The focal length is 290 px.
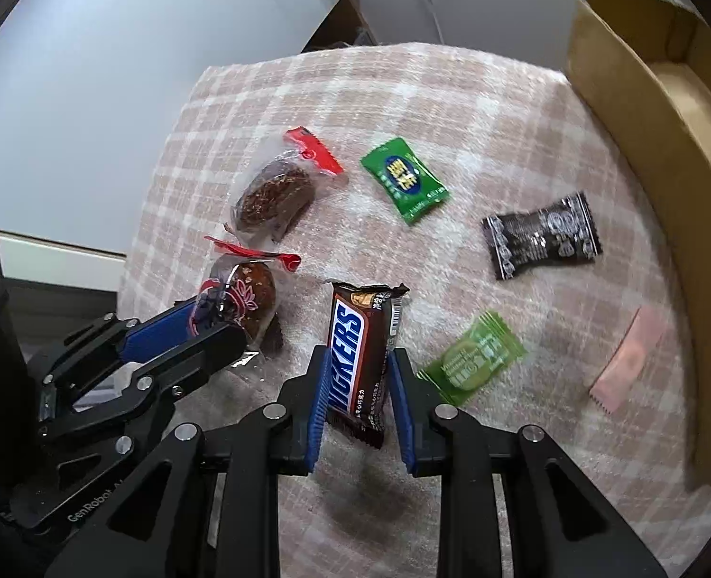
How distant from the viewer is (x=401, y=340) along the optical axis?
0.426 feet

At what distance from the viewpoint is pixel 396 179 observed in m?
0.13

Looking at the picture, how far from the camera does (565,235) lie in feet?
0.31

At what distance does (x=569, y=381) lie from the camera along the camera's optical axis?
0.319 feet

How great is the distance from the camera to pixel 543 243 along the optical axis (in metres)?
0.10

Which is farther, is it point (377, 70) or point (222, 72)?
point (222, 72)

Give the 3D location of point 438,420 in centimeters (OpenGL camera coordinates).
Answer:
(2.4, -3.8, -7.6)

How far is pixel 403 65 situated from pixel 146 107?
0.882ft

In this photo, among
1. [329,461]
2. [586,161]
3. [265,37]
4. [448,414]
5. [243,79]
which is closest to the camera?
[448,414]

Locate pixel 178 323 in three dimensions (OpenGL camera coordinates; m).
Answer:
(-0.083, -0.017, -0.119)

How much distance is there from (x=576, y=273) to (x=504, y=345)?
0.151 ft

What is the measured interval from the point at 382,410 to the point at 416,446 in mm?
52

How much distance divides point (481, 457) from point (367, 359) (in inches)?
2.43

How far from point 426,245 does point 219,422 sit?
0.17 metres

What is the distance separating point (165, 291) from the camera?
205mm

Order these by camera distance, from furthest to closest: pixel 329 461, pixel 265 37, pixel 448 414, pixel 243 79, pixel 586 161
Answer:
pixel 265 37, pixel 243 79, pixel 329 461, pixel 586 161, pixel 448 414

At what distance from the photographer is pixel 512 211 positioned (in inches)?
4.44

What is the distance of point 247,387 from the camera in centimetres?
16.0

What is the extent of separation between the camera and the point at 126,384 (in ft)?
0.76

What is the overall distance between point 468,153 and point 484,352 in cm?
9.1

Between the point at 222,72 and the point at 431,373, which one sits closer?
the point at 431,373

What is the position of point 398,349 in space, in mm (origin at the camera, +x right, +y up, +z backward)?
(17, -24, -115)

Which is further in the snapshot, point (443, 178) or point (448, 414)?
point (443, 178)
